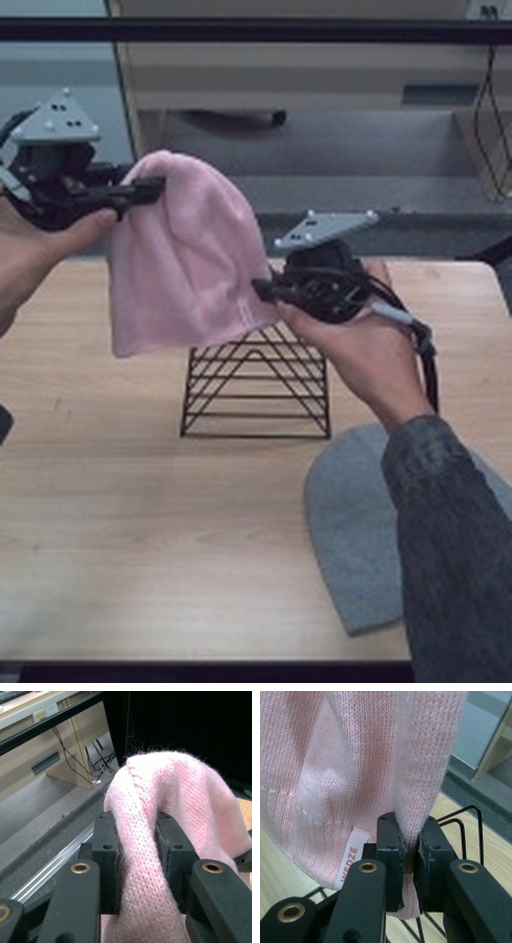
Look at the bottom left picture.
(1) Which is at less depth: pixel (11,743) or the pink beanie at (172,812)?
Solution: The pink beanie at (172,812)
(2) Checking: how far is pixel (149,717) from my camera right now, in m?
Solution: 1.55 metres
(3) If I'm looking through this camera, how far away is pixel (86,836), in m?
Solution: 1.43 metres
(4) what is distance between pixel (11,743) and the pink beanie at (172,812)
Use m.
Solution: 0.93 metres
